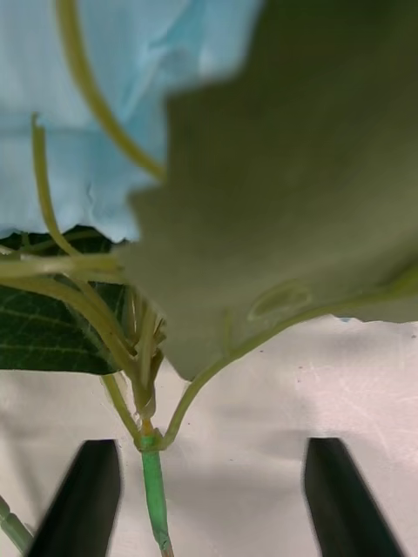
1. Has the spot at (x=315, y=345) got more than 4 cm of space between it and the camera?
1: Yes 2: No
1
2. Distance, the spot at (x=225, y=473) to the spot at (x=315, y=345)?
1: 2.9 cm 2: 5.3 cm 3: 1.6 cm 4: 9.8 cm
2
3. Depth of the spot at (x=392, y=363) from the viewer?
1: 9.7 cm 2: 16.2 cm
1
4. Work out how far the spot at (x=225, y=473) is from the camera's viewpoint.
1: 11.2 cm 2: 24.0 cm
1
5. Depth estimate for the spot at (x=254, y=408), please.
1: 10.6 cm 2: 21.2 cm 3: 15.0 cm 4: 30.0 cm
1
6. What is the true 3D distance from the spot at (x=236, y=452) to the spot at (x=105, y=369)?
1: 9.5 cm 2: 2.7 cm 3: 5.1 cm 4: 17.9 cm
3
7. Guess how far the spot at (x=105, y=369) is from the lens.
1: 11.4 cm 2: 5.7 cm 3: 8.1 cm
1
